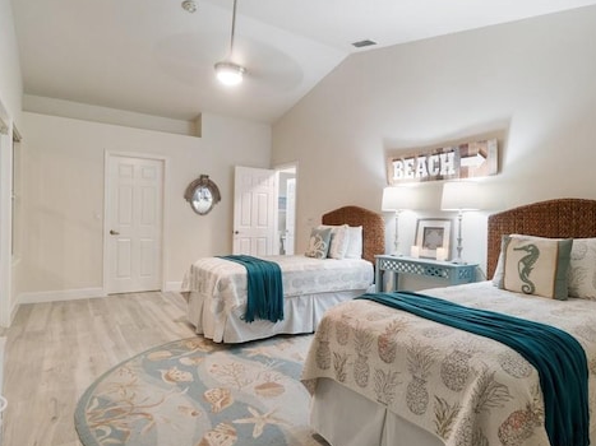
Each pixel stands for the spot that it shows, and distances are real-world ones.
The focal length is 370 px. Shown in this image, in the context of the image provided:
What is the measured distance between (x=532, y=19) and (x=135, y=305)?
518 cm

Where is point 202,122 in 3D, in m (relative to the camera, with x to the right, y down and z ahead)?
(-1.52, -1.59, 5.85)

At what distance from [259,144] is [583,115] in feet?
15.0

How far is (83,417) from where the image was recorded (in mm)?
2169

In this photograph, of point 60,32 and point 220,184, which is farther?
point 220,184

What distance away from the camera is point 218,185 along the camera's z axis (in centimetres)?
602

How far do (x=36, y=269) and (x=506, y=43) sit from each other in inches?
231

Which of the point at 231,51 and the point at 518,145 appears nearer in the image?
the point at 518,145

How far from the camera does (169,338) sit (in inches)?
140

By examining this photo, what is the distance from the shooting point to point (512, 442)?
1.24m

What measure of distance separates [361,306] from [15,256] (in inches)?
180

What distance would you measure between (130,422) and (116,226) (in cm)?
375

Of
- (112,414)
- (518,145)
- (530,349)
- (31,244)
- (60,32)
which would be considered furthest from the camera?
(31,244)

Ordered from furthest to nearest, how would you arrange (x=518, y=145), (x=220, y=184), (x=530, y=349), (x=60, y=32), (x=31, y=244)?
1. (x=220, y=184)
2. (x=31, y=244)
3. (x=60, y=32)
4. (x=518, y=145)
5. (x=530, y=349)

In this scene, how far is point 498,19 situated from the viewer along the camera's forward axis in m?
3.25

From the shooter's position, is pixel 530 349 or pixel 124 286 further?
pixel 124 286

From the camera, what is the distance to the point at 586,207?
2735 mm

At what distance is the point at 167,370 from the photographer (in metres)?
2.84

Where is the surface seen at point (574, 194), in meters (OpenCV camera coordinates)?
(2.12, -0.22, 2.86)

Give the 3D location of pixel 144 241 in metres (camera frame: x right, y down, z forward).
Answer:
(-2.31, 0.28, 5.55)

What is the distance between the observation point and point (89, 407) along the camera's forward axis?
2.28m

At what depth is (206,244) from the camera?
596 centimetres

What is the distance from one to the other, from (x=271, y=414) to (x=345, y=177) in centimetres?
328
